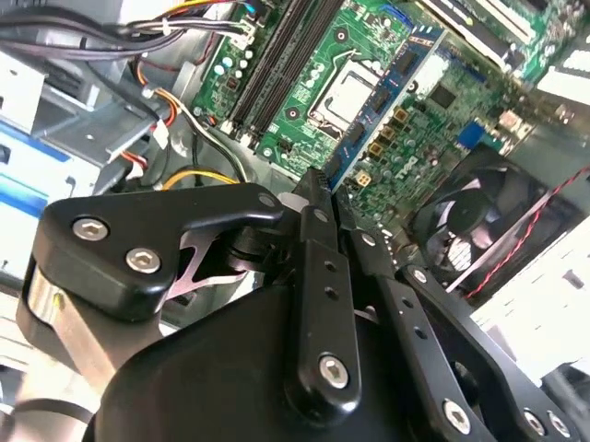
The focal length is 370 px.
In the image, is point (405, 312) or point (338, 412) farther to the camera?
point (405, 312)

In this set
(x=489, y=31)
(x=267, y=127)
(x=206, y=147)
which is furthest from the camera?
(x=206, y=147)

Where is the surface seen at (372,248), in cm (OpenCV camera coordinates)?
(2.7, 1.0, 12.5)

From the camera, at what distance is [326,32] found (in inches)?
11.59

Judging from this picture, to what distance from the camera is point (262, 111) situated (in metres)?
0.320

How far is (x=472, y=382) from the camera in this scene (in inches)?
3.79

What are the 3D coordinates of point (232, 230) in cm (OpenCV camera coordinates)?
(-1.8, 0.4, 11.0)

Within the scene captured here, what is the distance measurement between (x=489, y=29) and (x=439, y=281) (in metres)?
0.170

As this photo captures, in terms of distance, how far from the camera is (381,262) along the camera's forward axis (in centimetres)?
11.9

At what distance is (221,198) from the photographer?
0.354 feet

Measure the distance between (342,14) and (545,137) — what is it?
18.4 cm

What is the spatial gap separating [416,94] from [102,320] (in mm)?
313

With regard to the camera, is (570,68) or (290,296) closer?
(290,296)

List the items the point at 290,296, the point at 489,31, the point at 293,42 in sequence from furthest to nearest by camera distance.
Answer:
the point at 293,42, the point at 489,31, the point at 290,296

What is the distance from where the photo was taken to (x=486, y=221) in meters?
0.246

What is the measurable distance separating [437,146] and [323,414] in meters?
0.326

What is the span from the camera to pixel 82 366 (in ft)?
0.237

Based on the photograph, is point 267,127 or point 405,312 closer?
point 405,312

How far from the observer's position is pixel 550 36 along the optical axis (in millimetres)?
296

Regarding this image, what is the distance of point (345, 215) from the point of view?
0.142m

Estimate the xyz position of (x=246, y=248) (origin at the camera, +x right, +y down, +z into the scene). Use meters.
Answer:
(-0.015, 0.009, 0.113)

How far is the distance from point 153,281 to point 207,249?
3.1 cm

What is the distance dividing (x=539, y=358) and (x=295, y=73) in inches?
20.41
